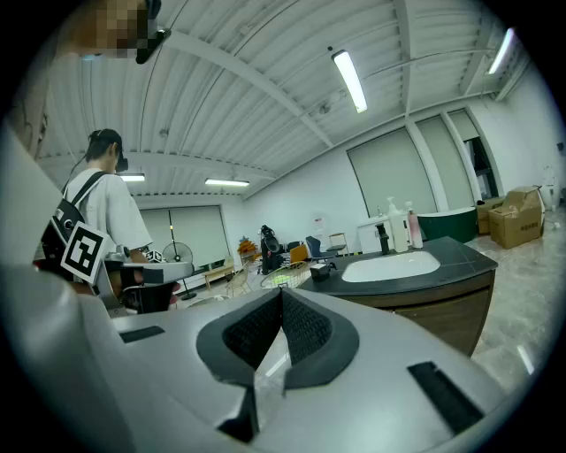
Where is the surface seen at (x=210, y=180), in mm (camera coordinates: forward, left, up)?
(2663, 1595, 956)

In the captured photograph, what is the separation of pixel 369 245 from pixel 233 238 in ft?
13.03

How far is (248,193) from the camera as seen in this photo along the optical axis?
4.71 m

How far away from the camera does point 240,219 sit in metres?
4.74

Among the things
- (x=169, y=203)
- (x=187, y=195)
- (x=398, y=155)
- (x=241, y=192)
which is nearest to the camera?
(x=398, y=155)

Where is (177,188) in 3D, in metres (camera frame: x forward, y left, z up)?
(3.113, 2.973, 0.968)

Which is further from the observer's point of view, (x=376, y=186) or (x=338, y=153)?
(x=338, y=153)

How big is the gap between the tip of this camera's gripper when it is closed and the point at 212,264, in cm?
450.8

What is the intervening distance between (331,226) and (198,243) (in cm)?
386.6

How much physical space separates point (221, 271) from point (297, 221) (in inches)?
101.05

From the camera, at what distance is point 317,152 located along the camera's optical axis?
3.11 m

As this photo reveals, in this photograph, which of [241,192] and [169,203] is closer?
[169,203]

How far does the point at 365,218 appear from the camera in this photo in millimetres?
2333

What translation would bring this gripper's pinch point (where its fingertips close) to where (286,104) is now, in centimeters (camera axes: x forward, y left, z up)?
(157.4, -6.7, 190.6)

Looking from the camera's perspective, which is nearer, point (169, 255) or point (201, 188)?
point (169, 255)

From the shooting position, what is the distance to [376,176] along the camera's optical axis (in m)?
2.52

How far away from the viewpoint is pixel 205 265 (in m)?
3.64

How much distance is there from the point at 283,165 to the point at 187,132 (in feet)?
8.36

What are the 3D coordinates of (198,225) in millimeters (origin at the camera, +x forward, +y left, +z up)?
(3782, 2656, -59)

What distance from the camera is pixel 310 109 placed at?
6.130ft

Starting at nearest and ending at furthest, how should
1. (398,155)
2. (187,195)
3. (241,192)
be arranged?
(398,155) → (187,195) → (241,192)

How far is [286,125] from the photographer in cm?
225.1

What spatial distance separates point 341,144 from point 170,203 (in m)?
4.90

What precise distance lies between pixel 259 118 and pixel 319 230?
9.311 ft

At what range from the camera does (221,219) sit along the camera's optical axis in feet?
14.27

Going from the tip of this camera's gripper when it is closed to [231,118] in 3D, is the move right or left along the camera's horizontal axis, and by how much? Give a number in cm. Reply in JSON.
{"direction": "left", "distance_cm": 83.3}

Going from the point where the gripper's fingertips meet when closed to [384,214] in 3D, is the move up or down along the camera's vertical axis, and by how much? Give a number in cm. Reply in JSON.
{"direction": "up", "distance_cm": 21.6}
